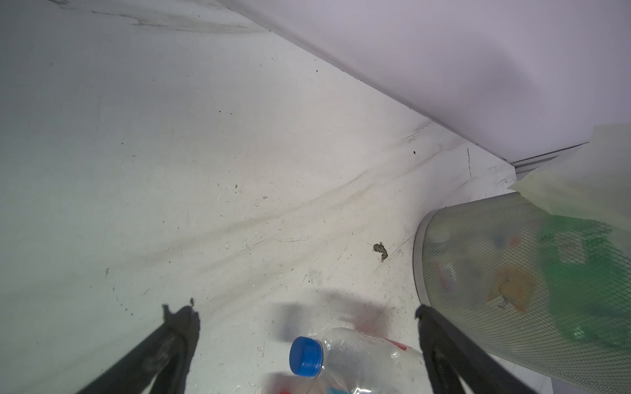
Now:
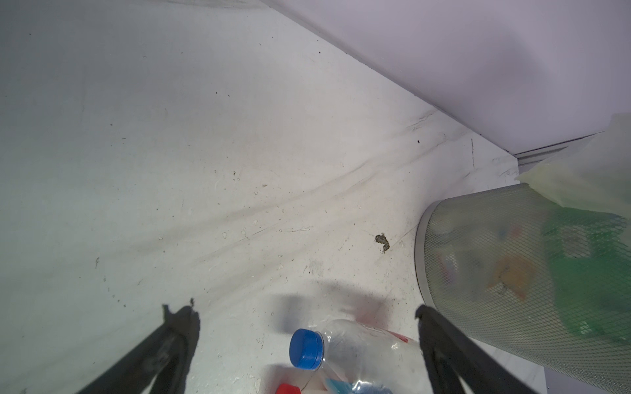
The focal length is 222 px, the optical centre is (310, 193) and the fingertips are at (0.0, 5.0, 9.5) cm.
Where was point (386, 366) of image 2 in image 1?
[385, 373]
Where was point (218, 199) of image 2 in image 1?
[221, 211]
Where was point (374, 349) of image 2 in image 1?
[373, 357]
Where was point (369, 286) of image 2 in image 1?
[368, 295]
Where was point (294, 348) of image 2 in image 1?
[294, 356]
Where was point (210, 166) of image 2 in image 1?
[213, 180]
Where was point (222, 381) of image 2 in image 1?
[224, 389]
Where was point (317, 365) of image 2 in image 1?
[317, 372]
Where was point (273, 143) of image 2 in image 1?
[273, 157]
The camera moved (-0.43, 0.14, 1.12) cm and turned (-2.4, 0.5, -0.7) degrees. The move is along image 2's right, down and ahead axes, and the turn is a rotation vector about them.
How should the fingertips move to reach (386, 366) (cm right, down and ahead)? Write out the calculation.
Same point in image 1: (385, 373)
Lens distortion: small
Corrected for the turn = (385, 373) rotated by (2.4, -0.5, 0.7) degrees = (378, 358)
Shift in x = 378 − 386 = -8 px, too small to triangulate
Estimated depth ≈ 22.7 cm
Right of the camera ≈ 7.8 cm
Down from the camera ≈ 16.6 cm
Offset = (right, down, depth) − fingertips = (7.8, 16.6, 22.7) − (0.0, 5.0, 9.5) = (7.8, 11.6, 13.2) cm
Would closing now pinch that exact spot? no
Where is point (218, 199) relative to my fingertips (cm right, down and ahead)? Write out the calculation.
Same point in image 1: (221, 211)
Lens distortion: small
Corrected for the turn = (221, 211) rotated by (2.4, -0.5, 0.7) degrees = (219, 201)
Shift in y = 201 − 199 = 2 px, too small to triangulate
Estimated depth ≈ 22.4 cm
Right of the camera = (x − centre x) × depth ÷ focal length = (218 − 310) × 22.4 ÷ 222 = -9.3 cm
Down from the camera = (y − centre y) × depth ÷ focal length = (199 − 193) × 22.4 ÷ 222 = 0.6 cm
Offset = (right, down, depth) − fingertips = (-9.3, 0.6, 22.4) − (0.0, 5.0, 9.5) = (-9.3, -4.4, 12.9) cm
Would closing now pinch that exact spot? no
